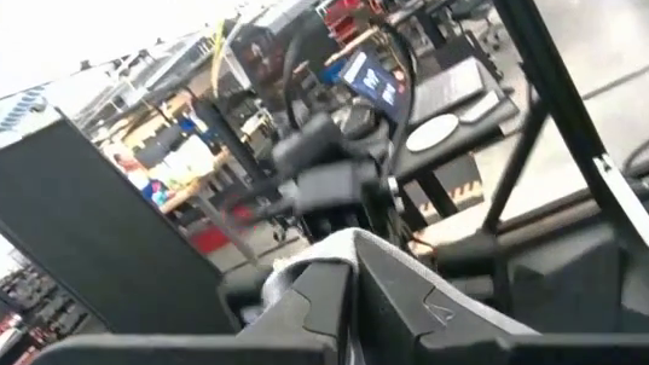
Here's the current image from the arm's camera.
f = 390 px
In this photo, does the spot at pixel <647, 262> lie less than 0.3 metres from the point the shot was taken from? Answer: No
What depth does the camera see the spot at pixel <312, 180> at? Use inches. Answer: 10.8 inches, roughly.
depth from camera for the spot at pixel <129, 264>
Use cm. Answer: The camera is 174.6 centimetres from the spot at pixel <129, 264>.
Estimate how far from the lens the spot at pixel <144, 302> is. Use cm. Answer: 173.4 centimetres or so.
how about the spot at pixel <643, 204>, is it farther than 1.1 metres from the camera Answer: No
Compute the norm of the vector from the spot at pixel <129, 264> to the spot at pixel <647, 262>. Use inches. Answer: About 71.4 inches apart.
